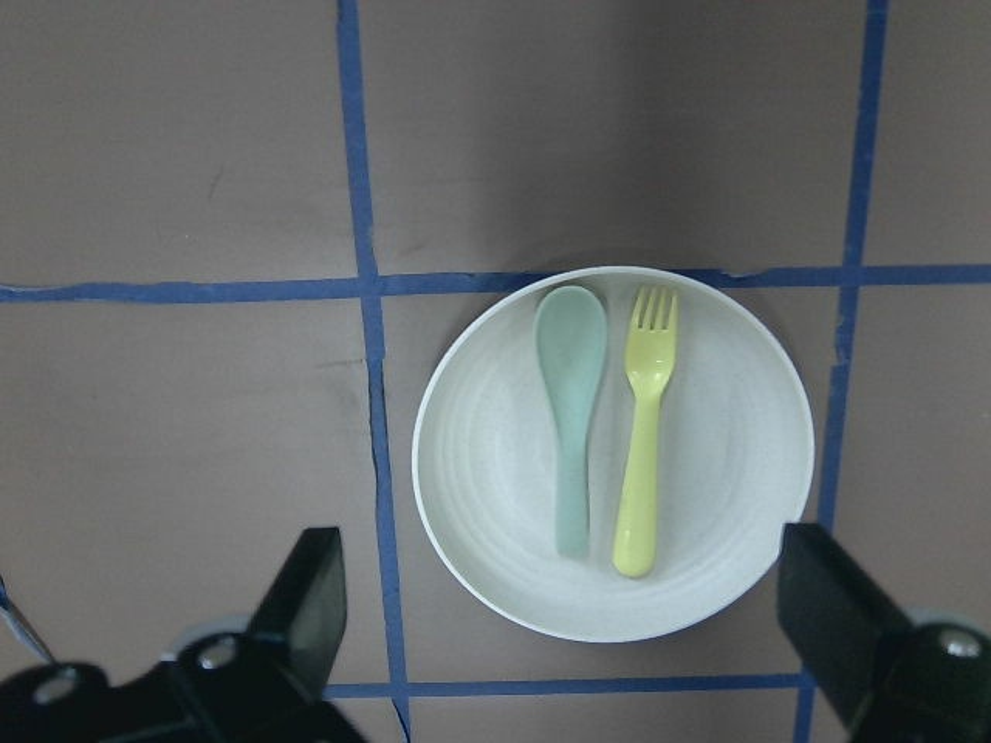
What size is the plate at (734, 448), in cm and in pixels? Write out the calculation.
Physical span ≈ 19.9 cm
Opposite edges: (412, 454), (813, 454)
Span in pixels = 813 - 412 = 401 px
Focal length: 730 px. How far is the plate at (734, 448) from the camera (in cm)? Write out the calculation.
Depth = focal length × physical span / span in pixels = 730 × 19.9 / 401 = 36.2 cm
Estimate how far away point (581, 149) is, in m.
0.342
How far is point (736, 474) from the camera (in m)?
0.390
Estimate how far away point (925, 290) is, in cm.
36.3
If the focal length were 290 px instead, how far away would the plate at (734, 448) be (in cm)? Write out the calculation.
Depth = focal length × physical span / span in pixels = 290 × 19.9 / 401 = 14.4 cm
